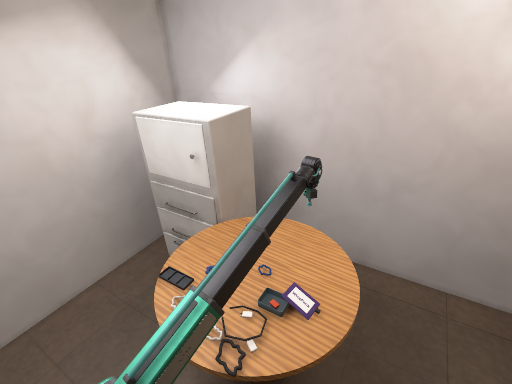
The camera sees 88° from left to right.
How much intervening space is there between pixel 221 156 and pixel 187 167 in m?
0.309

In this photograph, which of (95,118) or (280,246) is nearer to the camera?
(280,246)

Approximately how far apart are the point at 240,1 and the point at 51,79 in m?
1.590

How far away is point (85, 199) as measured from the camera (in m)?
2.384

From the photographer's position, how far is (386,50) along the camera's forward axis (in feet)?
5.947

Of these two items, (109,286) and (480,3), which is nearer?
(480,3)

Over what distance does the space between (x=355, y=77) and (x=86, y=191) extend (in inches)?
96.32

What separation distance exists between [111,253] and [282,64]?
2456 mm

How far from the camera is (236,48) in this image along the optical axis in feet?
7.798

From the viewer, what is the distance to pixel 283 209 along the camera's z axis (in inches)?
37.63

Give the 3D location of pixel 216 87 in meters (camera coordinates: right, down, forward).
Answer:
(-0.397, -1.050, 2.668)

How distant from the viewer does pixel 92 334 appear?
2.138 m

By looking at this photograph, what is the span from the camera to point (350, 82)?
2.013 m

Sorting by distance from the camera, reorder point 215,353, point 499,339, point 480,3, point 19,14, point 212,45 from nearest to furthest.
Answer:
point 215,353
point 480,3
point 19,14
point 499,339
point 212,45

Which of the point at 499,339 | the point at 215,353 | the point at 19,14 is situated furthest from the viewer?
the point at 499,339

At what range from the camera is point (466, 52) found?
1.611 m

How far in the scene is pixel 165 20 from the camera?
2.643 m

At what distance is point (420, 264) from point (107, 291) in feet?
9.466

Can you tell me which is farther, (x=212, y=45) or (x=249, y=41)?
(x=212, y=45)

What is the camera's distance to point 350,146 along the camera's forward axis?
2220 millimetres

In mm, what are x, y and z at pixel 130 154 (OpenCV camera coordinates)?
(-1262, -377, 2670)

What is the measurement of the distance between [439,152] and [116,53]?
9.037 ft

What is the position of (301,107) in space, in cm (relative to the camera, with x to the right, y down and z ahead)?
(39.4, -73.1, 229.7)
